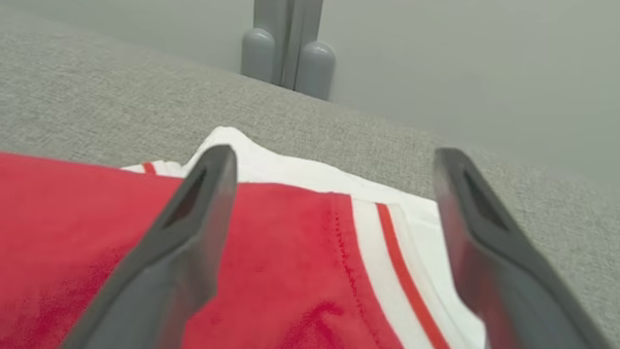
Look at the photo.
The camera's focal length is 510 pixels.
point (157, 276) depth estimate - 0.077 meters.
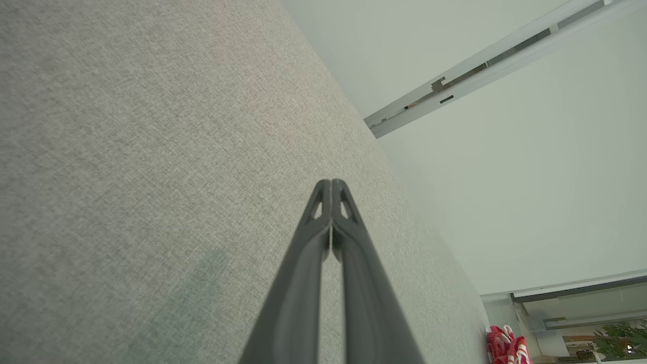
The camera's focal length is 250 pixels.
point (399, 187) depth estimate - 0.422 meters.
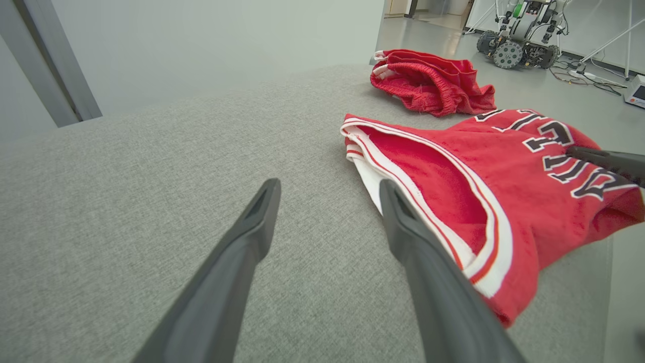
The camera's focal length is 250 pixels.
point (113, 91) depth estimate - 0.495 meters.
